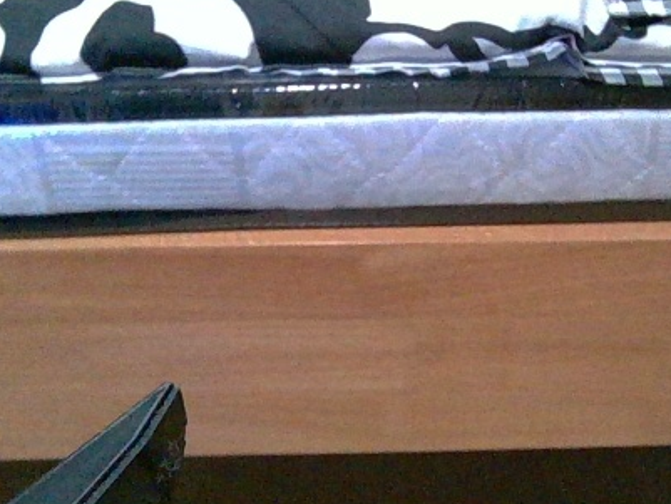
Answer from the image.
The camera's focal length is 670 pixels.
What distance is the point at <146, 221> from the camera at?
380 millimeters
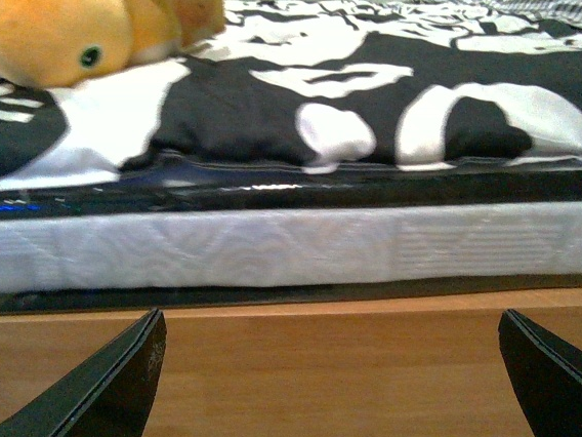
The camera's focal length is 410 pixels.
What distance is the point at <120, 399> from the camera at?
77 millimeters
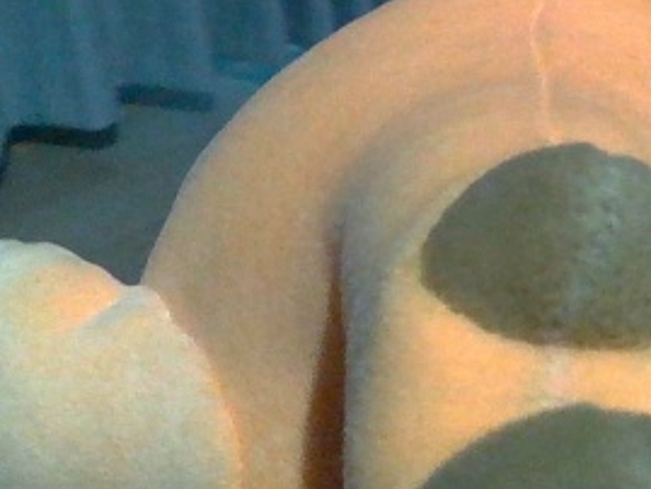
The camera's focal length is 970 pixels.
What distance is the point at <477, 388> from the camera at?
68 millimeters
